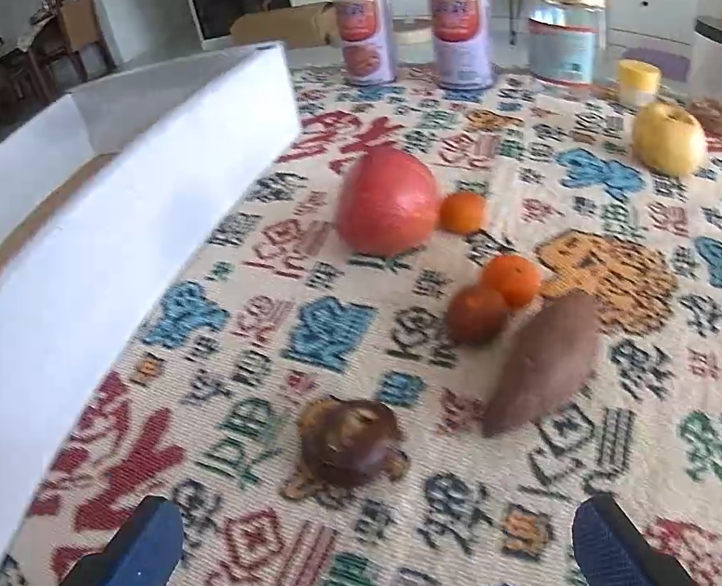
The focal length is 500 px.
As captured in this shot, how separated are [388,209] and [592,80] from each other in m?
0.336

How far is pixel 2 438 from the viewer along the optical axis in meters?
0.203

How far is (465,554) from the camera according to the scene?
0.173 metres

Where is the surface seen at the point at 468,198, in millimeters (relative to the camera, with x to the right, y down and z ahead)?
(68, -61, 310)

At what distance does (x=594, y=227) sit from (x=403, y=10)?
9.035 feet

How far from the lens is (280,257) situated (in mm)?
331

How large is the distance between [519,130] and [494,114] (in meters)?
0.046

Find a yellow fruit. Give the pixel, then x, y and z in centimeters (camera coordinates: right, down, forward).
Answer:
(668, 138), at (23.6, -12.9, 32.3)

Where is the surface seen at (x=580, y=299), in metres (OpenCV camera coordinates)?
(0.102, 0.001, 0.218)

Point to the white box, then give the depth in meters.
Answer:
[67,256], 0.242 meters

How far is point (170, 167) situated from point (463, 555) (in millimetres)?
288

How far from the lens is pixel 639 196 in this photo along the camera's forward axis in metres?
0.327

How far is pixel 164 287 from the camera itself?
0.325 m

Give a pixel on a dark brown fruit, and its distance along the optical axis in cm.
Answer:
[350, 439], 19.8 cm

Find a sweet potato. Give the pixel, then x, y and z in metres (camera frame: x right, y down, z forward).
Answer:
(545,362), at (0.078, 0.028, 0.200)

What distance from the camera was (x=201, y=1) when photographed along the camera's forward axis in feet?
9.556

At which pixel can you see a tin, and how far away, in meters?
(566, 30), 0.420 meters

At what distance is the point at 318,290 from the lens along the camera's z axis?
302mm

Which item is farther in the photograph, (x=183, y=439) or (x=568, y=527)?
(x=183, y=439)

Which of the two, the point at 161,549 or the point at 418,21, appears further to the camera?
the point at 418,21

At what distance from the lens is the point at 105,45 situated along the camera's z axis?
3.494m

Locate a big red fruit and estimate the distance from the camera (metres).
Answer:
[388,201], 0.275 metres

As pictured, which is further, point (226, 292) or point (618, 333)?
point (226, 292)
